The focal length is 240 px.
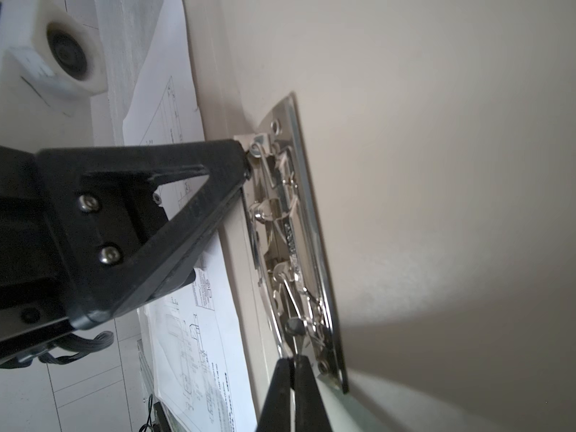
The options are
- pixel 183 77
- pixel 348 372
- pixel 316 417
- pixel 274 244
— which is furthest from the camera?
pixel 183 77

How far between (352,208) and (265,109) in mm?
55

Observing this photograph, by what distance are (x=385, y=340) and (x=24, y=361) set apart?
0.151m

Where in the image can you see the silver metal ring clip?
(289, 243)

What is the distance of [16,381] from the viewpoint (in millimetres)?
498

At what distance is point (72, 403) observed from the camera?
552 millimetres

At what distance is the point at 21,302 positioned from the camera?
94 millimetres

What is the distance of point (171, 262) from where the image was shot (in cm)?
11.0

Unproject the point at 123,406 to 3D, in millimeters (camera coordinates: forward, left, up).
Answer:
(611, 424, -462)

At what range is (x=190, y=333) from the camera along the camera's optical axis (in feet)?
0.728

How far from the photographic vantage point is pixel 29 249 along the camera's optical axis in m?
0.097

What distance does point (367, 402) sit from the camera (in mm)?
79

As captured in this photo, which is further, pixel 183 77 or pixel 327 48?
pixel 183 77

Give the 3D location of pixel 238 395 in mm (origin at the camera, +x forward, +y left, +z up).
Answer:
(158, 33, -113)

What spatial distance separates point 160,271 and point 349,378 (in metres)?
0.089

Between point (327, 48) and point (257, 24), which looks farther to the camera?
point (257, 24)

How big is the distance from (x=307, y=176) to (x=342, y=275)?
0.109 ft

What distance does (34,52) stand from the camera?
0.367ft
